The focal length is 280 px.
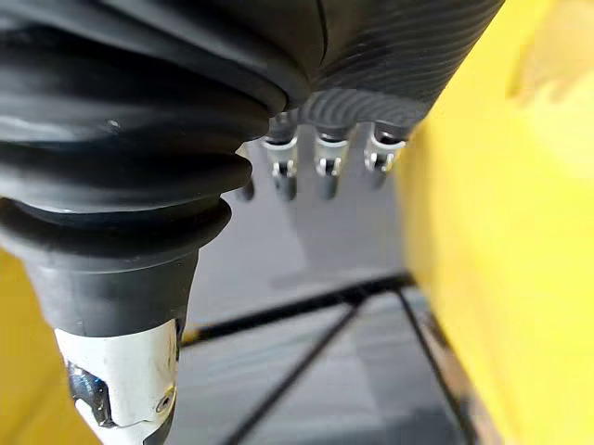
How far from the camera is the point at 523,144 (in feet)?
0.57

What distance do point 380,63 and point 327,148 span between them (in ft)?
0.25

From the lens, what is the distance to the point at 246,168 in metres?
0.07

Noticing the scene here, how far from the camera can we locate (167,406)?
0.08 meters

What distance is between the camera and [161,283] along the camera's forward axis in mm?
63

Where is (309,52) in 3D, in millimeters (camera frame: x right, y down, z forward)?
(5, -39, 61)

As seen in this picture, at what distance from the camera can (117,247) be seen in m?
0.05

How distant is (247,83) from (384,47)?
0.04 meters

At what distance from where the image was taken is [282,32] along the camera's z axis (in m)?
0.05

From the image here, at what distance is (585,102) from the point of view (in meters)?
0.13

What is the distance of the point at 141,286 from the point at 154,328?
13 mm

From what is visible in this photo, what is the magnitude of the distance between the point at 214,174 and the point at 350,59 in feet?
0.16

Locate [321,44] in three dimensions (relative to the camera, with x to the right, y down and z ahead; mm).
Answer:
(7, -41, 61)

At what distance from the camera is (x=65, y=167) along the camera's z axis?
0.04 m

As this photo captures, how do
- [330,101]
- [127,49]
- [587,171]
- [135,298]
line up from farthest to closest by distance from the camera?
[587,171] > [330,101] > [135,298] > [127,49]

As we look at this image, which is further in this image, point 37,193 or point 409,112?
point 409,112

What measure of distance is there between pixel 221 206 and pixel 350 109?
0.06 metres

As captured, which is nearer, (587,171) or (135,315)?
(135,315)

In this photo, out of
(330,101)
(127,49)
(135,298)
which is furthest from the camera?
(330,101)

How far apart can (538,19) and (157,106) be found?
198 millimetres

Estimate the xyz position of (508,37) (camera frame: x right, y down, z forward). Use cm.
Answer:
(12.8, -11.5, 16.1)

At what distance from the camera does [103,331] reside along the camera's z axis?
0.06 m

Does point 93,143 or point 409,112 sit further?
point 409,112
